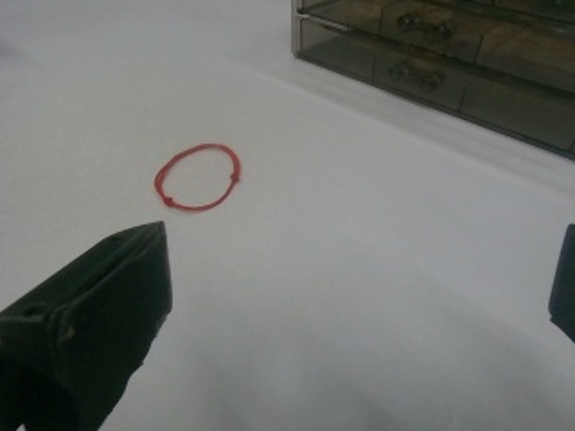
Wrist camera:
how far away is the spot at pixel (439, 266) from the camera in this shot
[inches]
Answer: 6.7
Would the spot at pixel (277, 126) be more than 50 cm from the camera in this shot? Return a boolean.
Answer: False
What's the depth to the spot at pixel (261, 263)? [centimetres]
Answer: 17.6
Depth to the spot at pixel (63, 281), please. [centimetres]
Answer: 6.6
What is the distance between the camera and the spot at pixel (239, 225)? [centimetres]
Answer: 19.3
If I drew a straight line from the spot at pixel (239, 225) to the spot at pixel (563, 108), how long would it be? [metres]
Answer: 0.195
